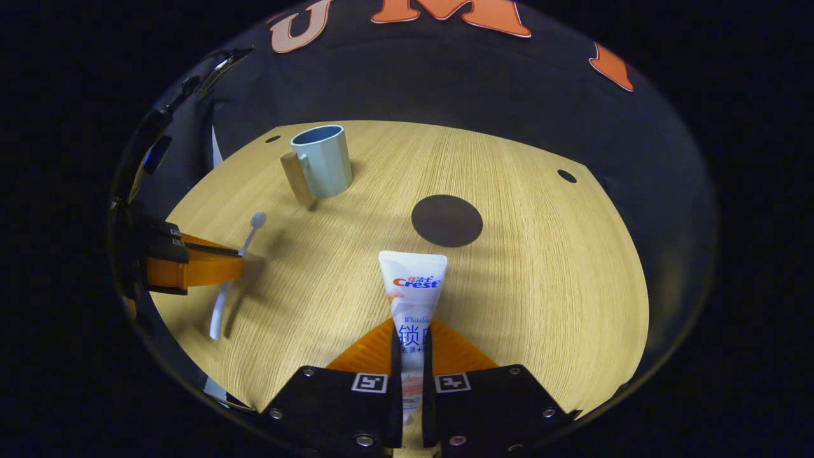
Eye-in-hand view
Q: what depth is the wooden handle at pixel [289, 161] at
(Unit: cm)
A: Maybe 17.7 cm.
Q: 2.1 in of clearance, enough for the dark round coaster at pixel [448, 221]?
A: Nope.
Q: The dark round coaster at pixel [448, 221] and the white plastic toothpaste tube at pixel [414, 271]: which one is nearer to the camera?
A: The white plastic toothpaste tube sits closer.
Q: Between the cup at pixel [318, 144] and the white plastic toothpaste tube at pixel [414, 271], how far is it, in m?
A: I get 0.200 m.
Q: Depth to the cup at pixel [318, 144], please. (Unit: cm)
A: Maybe 20.3 cm.
